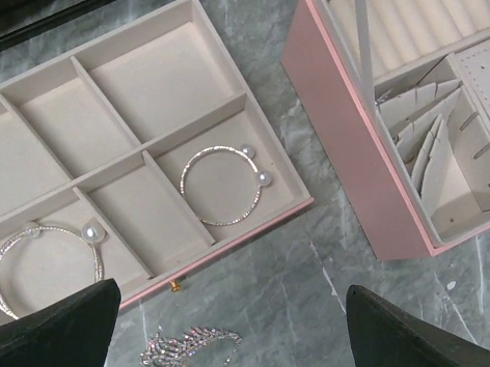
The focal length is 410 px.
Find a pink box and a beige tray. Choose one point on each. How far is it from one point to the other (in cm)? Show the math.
Pink box: pixel (352, 190), depth ≈ 29.0 cm
Beige tray: pixel (165, 76), depth ≈ 29.6 cm
Difference in the image plane ≈ 15.9 cm
Depth difference = 29.6 - 29.0 = 0.6 cm
Total distance = sqrt(difference in the image plane^2 + depth difference^2) = sqrt(15.9^2 + 0.6^2) = 15.9 cm
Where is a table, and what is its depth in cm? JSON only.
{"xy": [331, 335], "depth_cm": 29.9}
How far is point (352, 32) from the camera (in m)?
0.240
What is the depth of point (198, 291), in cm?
29.2
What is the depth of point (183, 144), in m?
0.294
